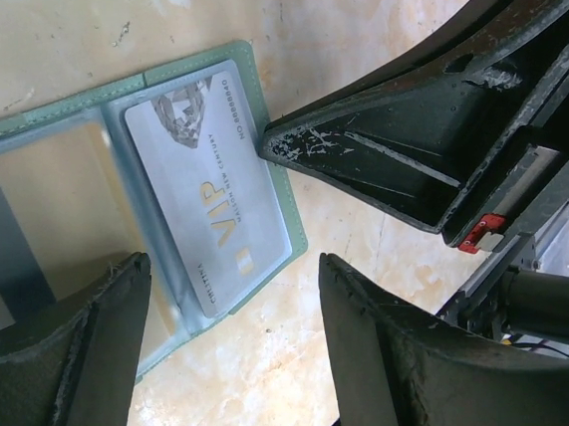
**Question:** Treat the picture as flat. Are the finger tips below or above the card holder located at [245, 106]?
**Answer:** below

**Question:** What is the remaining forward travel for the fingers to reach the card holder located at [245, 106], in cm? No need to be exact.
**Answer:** 7 cm

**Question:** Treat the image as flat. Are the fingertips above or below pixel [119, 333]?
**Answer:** above

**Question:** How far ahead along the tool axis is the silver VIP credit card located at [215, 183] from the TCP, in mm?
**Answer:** 37 mm

